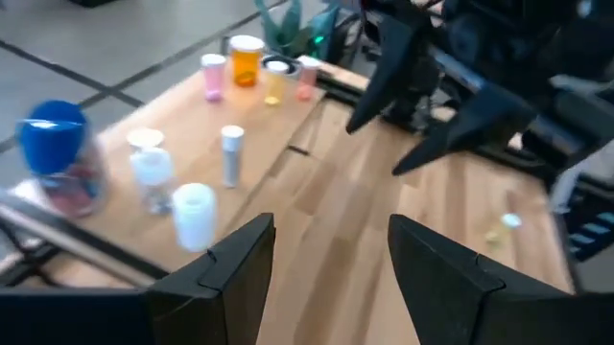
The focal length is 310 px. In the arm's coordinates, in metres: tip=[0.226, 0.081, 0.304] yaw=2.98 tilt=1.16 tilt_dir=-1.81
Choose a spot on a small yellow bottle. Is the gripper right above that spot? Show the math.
Small yellow bottle: at (278, 67)
Going straight down, the gripper lands: below the picture
Error right in the picture: about -0.034 m
Error up in the picture: about 0.354 m
Picture right, in the arm's axes = (cos(yaw), sin(yaw)) = (cos(2.98), sin(2.98)) = (-0.987, 0.161)
Picture up, in the arm's axes = (-sin(yaw), cos(yaw)) = (-0.161, -0.987)
Move = error right * picture right + error up * picture up = -0.034 * (-0.987, 0.161) + 0.354 * (-0.161, -0.987) = (-0.023, -0.355) m
Goal = tip + move = (0.226, 0.081) + (-0.023, -0.355) = (0.203, -0.274) m
Distance to move = sqrt((-0.023)^2 + (-0.355)^2) = 0.356 m
Lined up (within 0.02 m)? 0.356 >= 0.02, so no
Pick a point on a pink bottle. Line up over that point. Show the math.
Pink bottle: at (212, 60)
Going straight down, the gripper lands: below the picture
Error right in the picture: about -0.122 m
Error up in the picture: about 0.340 m
Picture right, in the arm's axes = (cos(yaw), sin(yaw)) = (cos(2.98), sin(2.98)) = (-0.987, 0.161)
Picture up, in the arm's axes = (-sin(yaw), cos(yaw)) = (-0.161, -0.987)
Move = error right * picture right + error up * picture up = -0.122 * (-0.987, 0.161) + 0.340 * (-0.161, -0.987) = (0.066, -0.355) m
Goal = tip + move = (0.226, 0.081) + (0.066, -0.355) = (0.292, -0.274) m
Distance to move = sqrt(0.066^2 + (-0.355)^2) = 0.361 m
Already lined up (within 0.02 m)? 0.361 >= 0.02, so no
